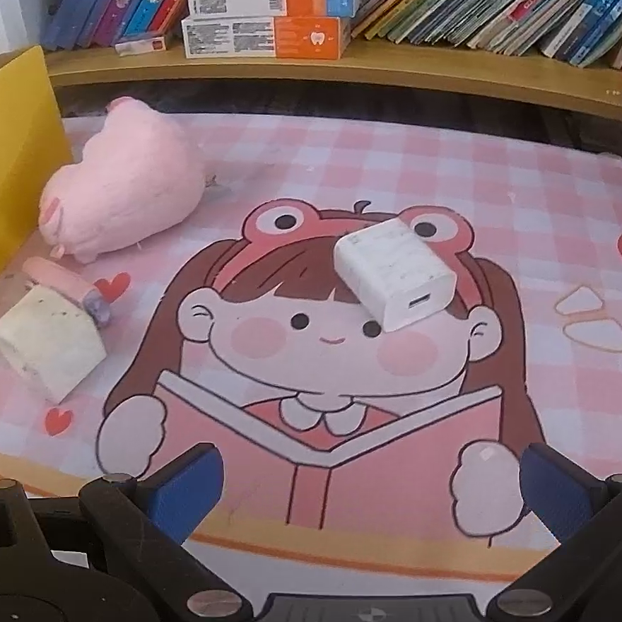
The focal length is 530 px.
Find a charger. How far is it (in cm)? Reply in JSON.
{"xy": [397, 271], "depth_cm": 25.7}
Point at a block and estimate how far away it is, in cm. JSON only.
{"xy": [47, 341], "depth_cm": 21.8}
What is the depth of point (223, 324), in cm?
26.8
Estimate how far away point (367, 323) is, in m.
0.270
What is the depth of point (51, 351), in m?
0.216
